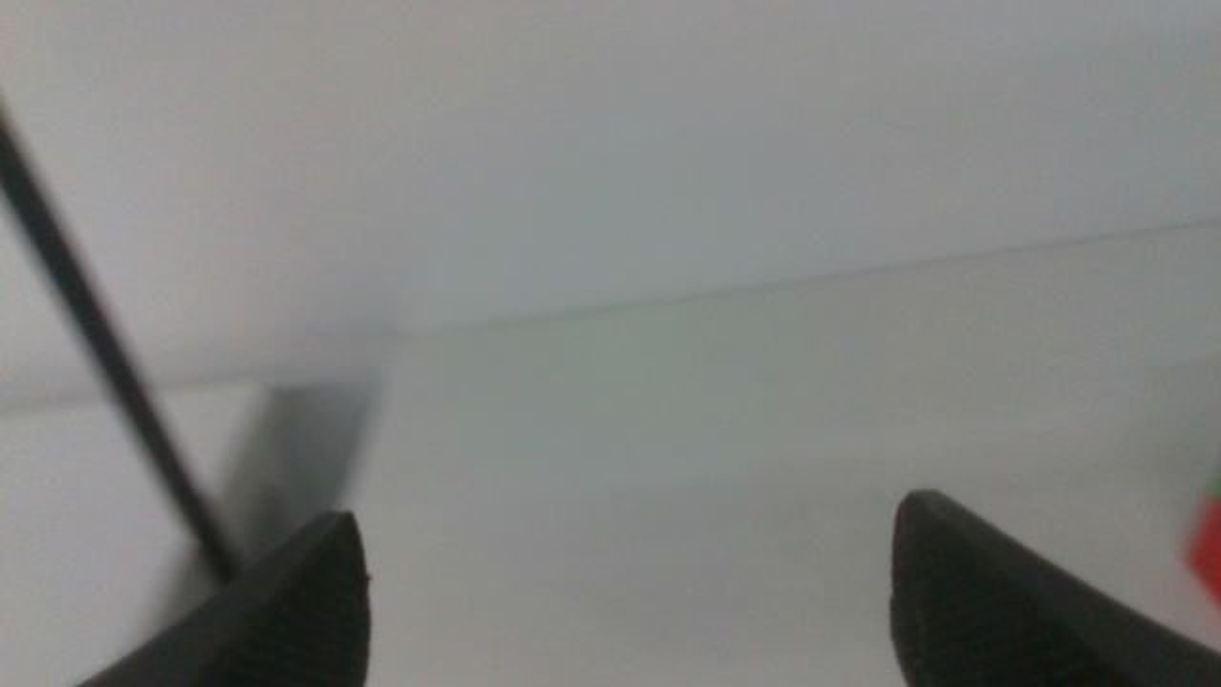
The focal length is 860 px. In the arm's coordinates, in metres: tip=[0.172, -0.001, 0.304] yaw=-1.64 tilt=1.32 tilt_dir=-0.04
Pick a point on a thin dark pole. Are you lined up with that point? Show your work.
Thin dark pole: pixel (31, 208)
Where the gripper would land if lowered vertically: below the image
Error right in the image ≈ -0.269 m
Error up in the image ≈ 0.272 m
Image right, in the arm's axes = (cos(yaw), sin(yaw)) = (cos(-1.64), sin(-1.64)) = (-0.069, -0.998)
Image up, in the arm's axes = (-sin(yaw), cos(yaw)) = (0.998, -0.069)
Move = error right · image right + error up · image up = -0.269 · (-0.069, -0.998) + 0.272 · (0.998, -0.069) = (0.290, 0.250) m
New position = tip + move = (0.172, -0.001) + (0.290, 0.250) = (0.462, 0.249) m
Distance to move = √(0.290² + 0.250²) = 0.383 m
Lined up (within 0.02 m)? 0.383 ≥ 0.02, so no
